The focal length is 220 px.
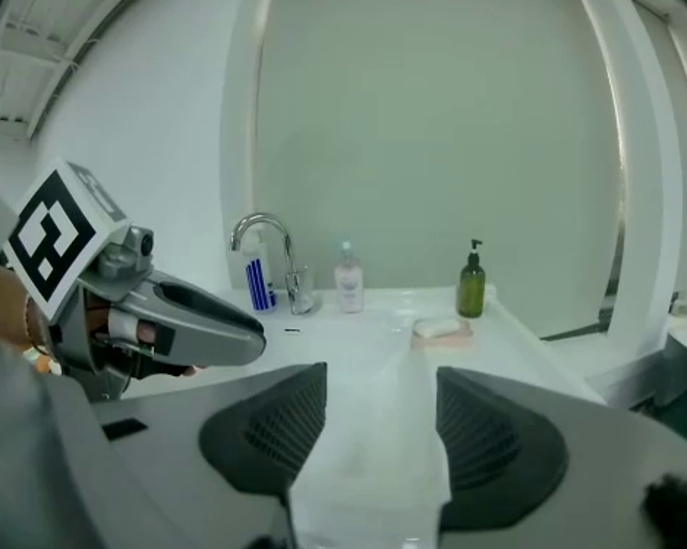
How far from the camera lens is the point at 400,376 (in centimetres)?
43.8

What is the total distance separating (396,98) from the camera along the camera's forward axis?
58.4 cm

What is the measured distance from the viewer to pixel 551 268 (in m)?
0.623

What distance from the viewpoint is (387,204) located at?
0.687 metres

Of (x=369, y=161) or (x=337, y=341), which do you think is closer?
(x=337, y=341)

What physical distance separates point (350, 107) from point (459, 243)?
1.953 feet

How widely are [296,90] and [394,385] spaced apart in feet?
3.125

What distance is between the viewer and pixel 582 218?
1.774 ft

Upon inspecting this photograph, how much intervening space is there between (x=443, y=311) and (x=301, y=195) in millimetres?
583

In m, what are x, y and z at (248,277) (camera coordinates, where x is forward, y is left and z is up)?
(0.558, 0.244, -0.009)

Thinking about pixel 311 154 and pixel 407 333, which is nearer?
pixel 407 333

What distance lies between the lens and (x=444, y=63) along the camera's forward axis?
50.9cm

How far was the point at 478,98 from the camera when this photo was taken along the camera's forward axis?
1.710 feet

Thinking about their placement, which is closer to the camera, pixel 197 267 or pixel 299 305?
pixel 299 305

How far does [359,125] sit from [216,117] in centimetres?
46.6

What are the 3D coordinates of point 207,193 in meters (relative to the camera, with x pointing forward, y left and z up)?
(0.632, 0.437, 0.243)

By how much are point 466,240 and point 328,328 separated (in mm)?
532

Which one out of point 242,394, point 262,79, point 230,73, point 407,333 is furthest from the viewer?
point 262,79

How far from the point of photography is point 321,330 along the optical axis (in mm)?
518

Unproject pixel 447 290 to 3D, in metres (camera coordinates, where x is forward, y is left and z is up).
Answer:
(0.526, -0.265, -0.045)

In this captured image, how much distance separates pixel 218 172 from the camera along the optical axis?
607 mm

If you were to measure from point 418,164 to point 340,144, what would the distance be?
0.876ft

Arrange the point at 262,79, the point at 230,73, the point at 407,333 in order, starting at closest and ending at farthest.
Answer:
the point at 407,333 < the point at 230,73 < the point at 262,79
